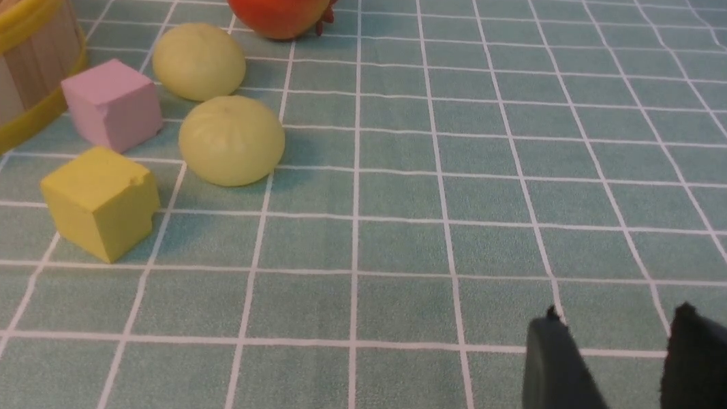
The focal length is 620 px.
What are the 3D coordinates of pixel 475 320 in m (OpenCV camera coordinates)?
(0.052, 0.053, 0.284)

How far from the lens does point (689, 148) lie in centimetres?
39.3

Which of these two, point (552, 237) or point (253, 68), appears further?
point (253, 68)

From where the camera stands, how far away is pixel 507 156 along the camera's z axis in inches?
14.93

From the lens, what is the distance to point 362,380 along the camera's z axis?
0.258m

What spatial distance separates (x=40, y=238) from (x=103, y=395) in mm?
102

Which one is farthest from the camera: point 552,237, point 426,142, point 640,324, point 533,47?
point 533,47

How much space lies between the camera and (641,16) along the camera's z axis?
0.534 m

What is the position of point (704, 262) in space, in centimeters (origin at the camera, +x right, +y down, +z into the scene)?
(17.7, 3.0, 31.9)

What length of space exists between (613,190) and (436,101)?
13.0cm

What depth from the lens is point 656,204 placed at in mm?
352

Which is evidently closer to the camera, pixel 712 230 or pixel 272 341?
pixel 272 341

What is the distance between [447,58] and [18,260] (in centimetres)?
31.4

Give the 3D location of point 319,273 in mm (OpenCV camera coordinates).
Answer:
(-22, 34, 301)

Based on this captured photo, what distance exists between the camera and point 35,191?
335mm

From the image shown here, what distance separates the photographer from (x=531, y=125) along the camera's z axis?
40.5 cm

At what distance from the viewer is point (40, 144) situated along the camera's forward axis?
364 millimetres

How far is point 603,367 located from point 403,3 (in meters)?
0.365

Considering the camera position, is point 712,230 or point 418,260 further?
point 712,230

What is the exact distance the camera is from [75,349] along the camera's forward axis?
26.4 cm

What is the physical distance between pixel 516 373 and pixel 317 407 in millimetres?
86

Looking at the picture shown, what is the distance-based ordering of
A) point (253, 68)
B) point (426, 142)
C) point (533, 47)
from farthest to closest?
1. point (533, 47)
2. point (253, 68)
3. point (426, 142)

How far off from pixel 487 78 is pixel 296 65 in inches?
5.45
